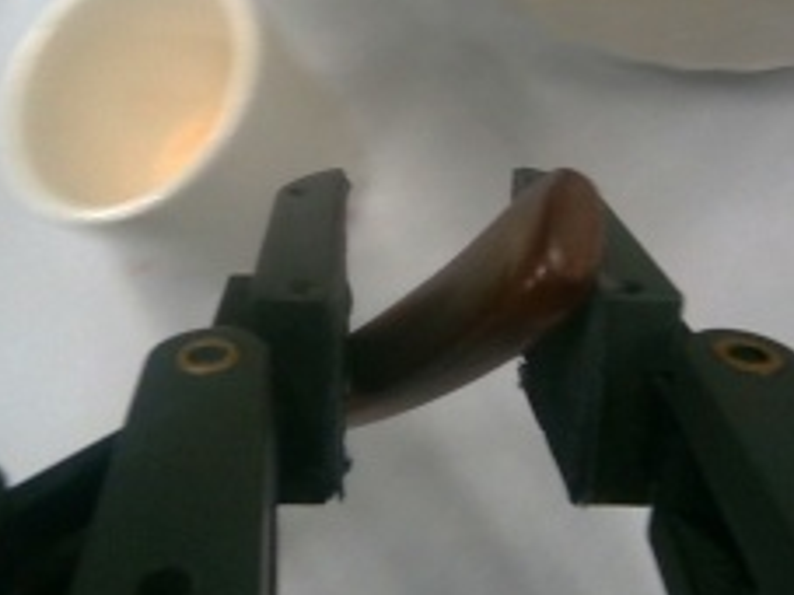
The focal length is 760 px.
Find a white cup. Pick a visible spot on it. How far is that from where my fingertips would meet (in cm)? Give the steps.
Where the fingertips would meet: at (422, 236), depth ≈ 11.2 cm
White cup: at (166, 117), depth ≈ 20.4 cm
Ahead = object depth - fingertip depth = 20.4 - 11.2 = 9.2 cm
Right of the fingertips ≈ -6.2 cm
Down from the fingertips ≈ -2.6 cm
Total distance = √(ahead² + right² + down²) = √(9.2² + (-6.2)² + (-2.6)²) = 11.4 cm
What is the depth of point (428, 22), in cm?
21.8
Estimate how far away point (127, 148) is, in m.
0.196
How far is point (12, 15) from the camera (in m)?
0.282
